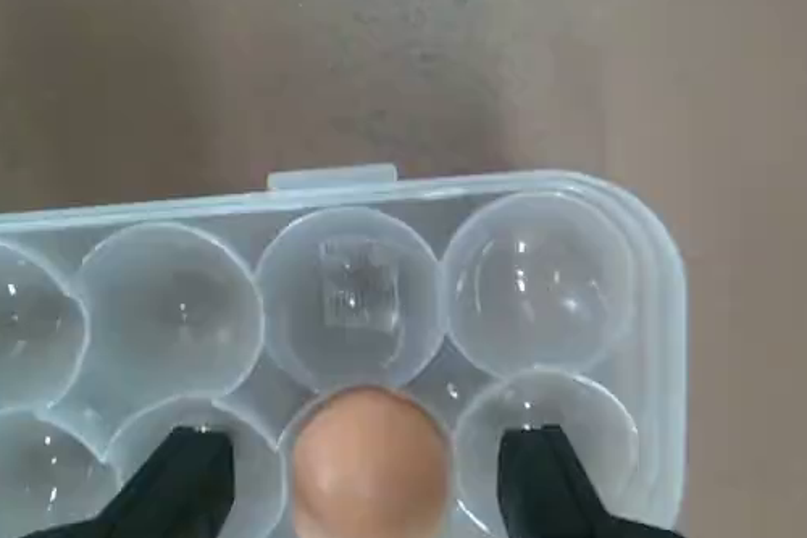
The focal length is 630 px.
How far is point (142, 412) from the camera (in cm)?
16.9
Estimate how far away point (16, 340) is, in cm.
17.4
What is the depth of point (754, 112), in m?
0.177
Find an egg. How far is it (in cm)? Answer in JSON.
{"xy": [370, 453], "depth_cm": 15.1}
